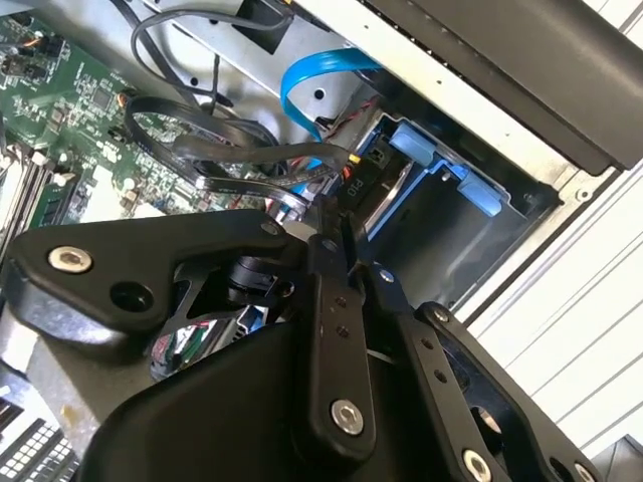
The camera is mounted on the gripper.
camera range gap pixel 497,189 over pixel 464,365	1.6 inches.
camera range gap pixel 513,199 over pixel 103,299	3.0 inches.
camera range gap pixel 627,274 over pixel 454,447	9.3 inches.
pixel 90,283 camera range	2.7 inches.
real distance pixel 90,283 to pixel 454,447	2.7 inches.
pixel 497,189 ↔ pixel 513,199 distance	0.3 inches.
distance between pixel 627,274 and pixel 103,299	14.2 inches.
